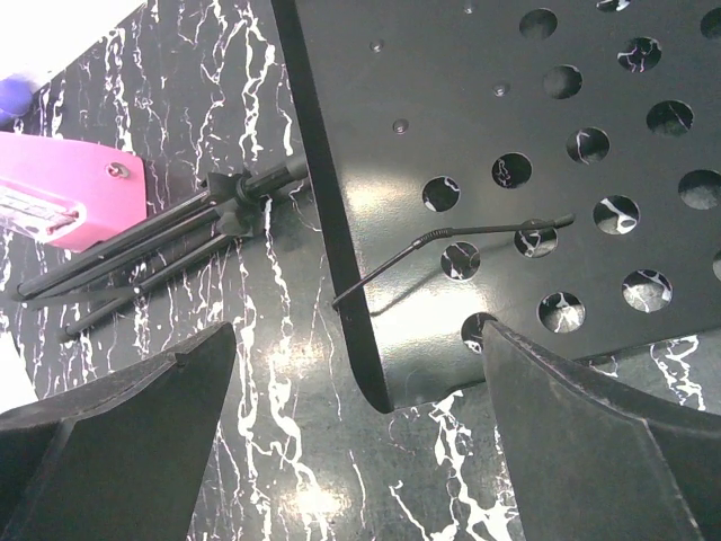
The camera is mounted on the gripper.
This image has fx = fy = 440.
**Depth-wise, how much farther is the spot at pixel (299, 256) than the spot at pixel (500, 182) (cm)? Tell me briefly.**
Just about 11.5 centimeters.

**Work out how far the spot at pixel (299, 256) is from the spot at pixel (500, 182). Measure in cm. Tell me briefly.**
Roughly 18.3 centimeters.

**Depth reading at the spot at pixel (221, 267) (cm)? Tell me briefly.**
About 42.2 centimeters.

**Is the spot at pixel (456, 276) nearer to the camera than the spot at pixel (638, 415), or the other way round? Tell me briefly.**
The spot at pixel (638, 415) is closer.

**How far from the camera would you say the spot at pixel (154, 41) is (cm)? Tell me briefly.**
52.6 centimeters.

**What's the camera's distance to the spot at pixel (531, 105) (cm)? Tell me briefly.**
Its depth is about 26.1 centimeters.

